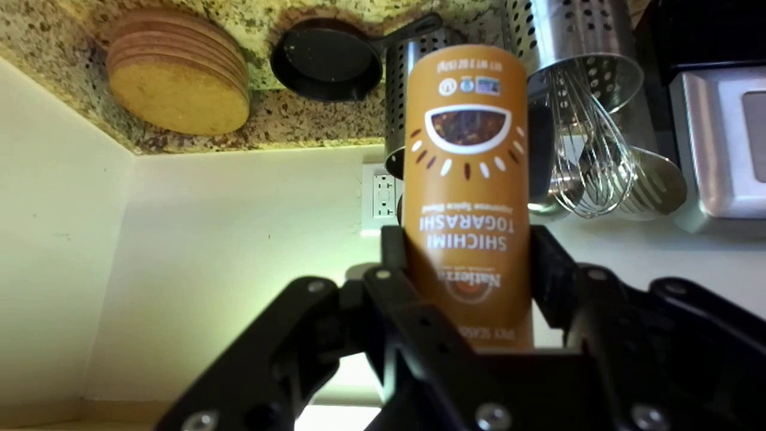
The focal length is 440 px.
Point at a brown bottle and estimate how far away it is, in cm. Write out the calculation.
Pixel: (467, 217)
Edge pixels: (404, 200), (526, 197)
Apparent span = sqrt((526 - 404)^2 + (200 - 197)^2) = 122 px
Real span: about 4.4 cm
Distance from the camera = focal length * real span / apparent span = 440 * 4.4 / 122 = 15.9 cm
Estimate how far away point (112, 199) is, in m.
0.68
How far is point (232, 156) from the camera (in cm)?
71.4
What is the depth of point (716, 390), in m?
0.11
